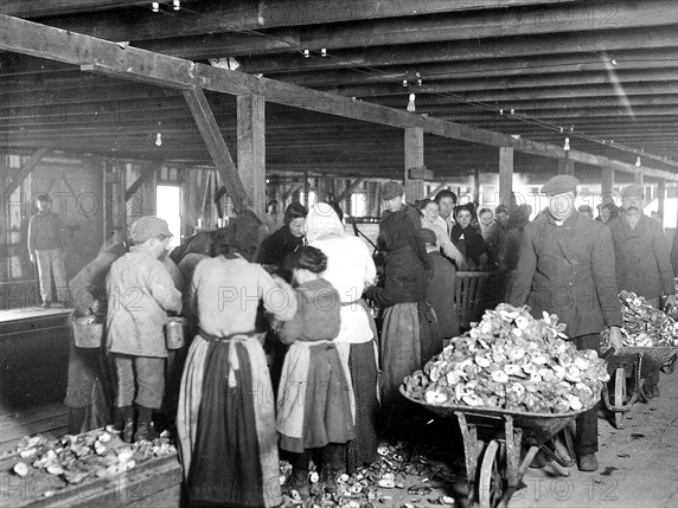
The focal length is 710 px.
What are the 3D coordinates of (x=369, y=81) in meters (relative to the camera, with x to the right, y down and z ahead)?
(0.35, -1.98, 8.10)

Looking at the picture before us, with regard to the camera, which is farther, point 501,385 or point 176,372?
point 176,372

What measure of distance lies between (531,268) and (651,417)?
2.89 m

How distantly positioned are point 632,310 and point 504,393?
3.50m

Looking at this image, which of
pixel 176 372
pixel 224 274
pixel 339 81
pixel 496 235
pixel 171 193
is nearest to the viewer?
pixel 224 274

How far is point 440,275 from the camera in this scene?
23.9 feet

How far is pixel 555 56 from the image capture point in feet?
23.4

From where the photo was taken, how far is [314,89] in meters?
8.81

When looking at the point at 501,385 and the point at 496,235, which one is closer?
the point at 501,385

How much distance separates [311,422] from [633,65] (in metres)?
4.94

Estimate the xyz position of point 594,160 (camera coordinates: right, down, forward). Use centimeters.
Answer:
(632, -232, 1753)

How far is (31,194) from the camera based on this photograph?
18.6 m

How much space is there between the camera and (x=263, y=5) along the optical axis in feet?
18.4

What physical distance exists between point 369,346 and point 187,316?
1451mm

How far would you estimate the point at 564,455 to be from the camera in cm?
605

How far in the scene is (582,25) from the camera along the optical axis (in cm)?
573

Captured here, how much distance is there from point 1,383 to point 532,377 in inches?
280

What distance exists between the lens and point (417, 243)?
6.25 metres

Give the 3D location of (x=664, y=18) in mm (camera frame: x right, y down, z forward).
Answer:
(2546, -1846, 5545)

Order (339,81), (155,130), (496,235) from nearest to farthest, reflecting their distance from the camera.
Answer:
(339,81) → (496,235) → (155,130)

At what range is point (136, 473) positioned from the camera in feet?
14.8

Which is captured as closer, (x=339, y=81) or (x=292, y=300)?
(x=292, y=300)

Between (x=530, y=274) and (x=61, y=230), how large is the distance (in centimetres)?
1074
